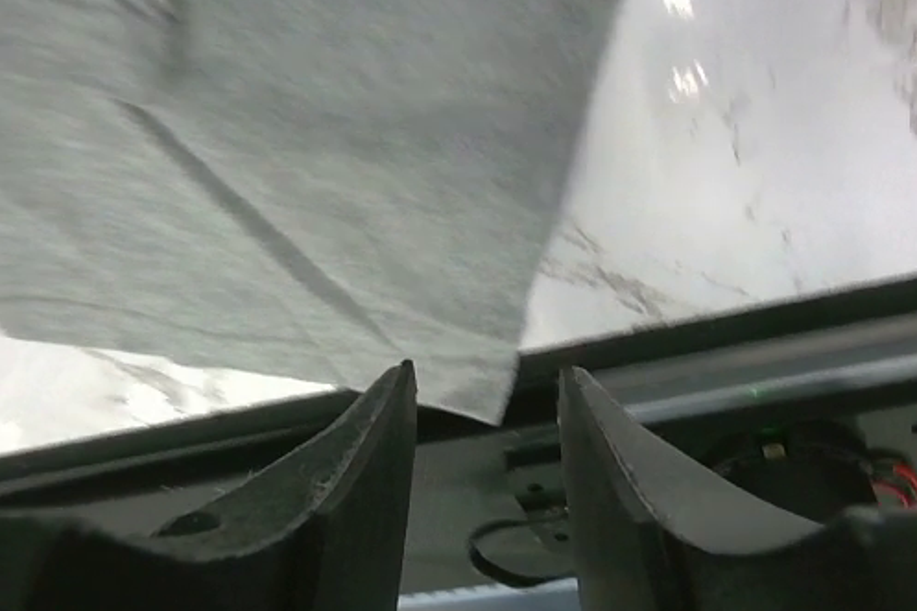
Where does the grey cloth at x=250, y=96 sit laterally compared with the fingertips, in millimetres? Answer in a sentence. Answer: I'd say 59mm left.
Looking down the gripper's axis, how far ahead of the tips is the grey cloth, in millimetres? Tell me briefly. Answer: Around 72mm to go.
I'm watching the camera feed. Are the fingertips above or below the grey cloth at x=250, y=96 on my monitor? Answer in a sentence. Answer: In the frame, the fingertips are below the grey cloth at x=250, y=96.
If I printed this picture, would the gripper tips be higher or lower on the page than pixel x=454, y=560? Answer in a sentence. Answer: In the picture, the gripper tips appear higher than pixel x=454, y=560.
